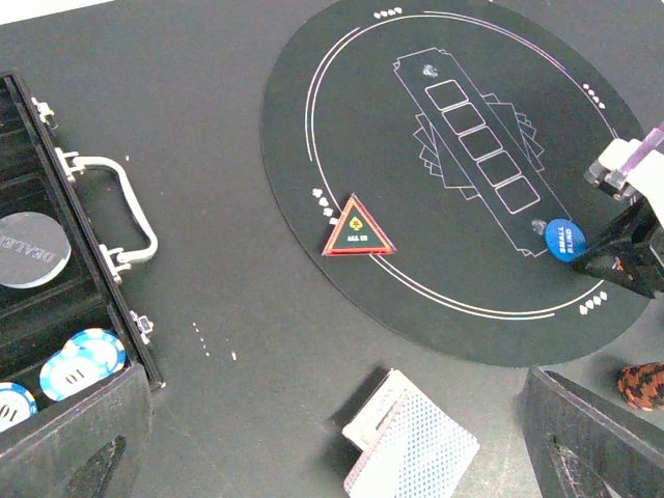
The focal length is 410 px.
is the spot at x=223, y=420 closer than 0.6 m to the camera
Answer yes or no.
yes
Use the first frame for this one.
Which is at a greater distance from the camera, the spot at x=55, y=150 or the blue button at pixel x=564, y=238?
blue button at pixel x=564, y=238
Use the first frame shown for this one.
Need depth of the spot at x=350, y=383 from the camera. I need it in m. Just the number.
0.336
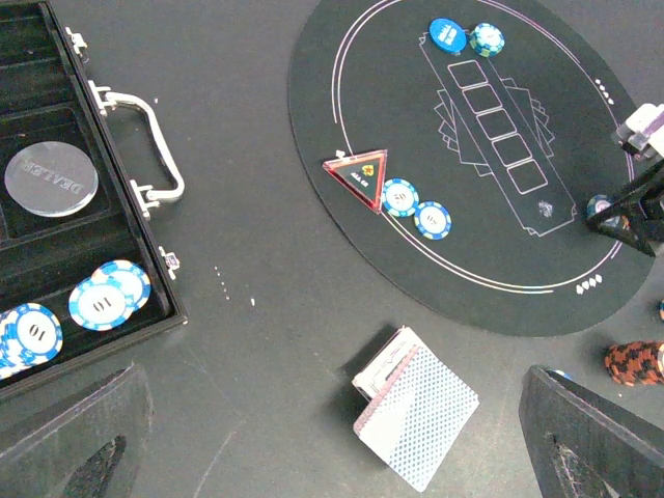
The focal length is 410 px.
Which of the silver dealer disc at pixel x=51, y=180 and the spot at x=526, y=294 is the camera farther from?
spot at x=526, y=294
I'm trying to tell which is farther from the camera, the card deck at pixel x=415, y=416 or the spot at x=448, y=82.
spot at x=448, y=82
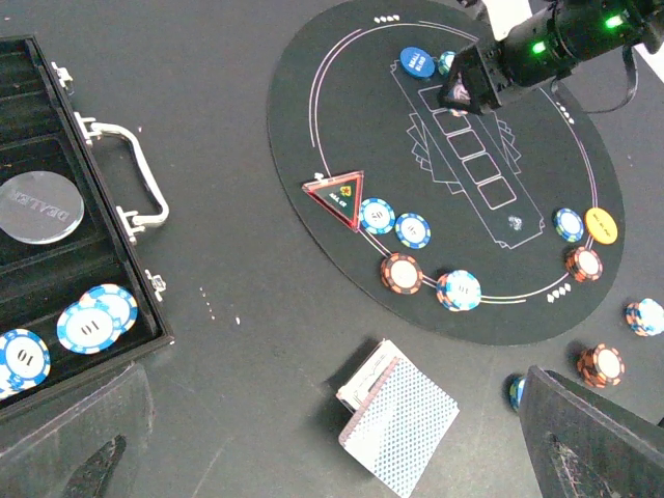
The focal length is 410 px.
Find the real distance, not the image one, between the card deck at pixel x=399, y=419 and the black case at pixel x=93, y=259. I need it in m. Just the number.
0.272
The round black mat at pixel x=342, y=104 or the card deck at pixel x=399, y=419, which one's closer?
card deck
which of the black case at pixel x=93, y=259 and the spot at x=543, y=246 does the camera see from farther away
spot at x=543, y=246
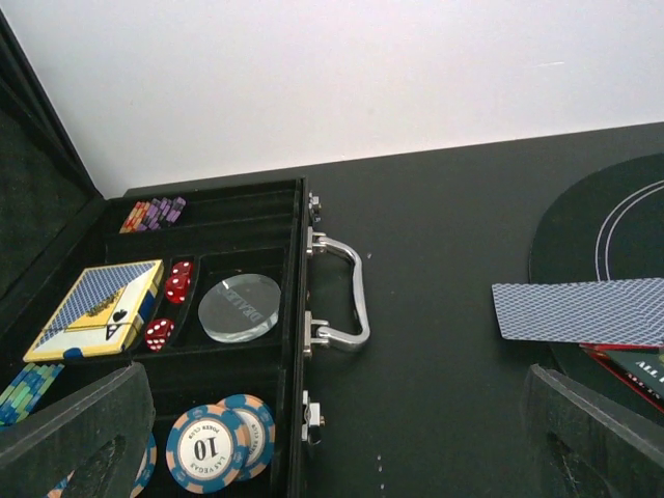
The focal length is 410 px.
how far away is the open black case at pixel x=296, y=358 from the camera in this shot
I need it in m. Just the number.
0.225
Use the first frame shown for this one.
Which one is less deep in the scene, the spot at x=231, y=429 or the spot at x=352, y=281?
spot at x=231, y=429
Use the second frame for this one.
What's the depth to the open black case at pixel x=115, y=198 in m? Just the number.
0.310
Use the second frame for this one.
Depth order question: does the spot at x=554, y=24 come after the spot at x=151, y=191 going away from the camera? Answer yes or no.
yes
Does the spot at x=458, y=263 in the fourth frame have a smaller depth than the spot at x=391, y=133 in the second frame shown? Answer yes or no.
yes
